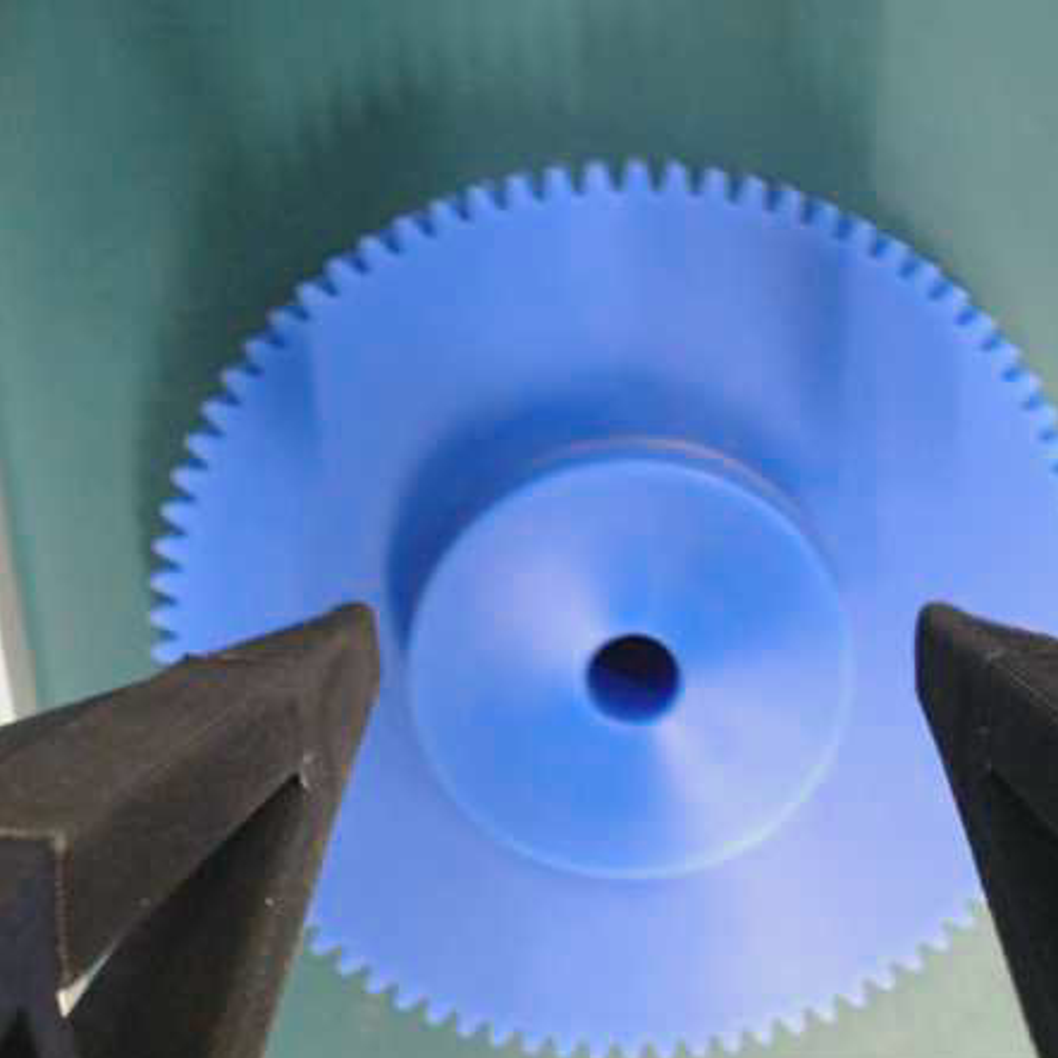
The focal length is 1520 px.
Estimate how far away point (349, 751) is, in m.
0.156
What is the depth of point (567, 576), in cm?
19.8
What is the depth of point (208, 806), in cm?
11.9
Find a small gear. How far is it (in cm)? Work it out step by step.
Pixel: (646, 443)
Endpoints: (430, 209), (859, 998)
Apparent span = sqrt((859 - 430)**2 + (998 - 209)**2) = 898 px
Physical span ~ 13.0 cm
Distance = focal length * physical span / apparent span = 1520 * 13.0 / 898 = 22.0 cm
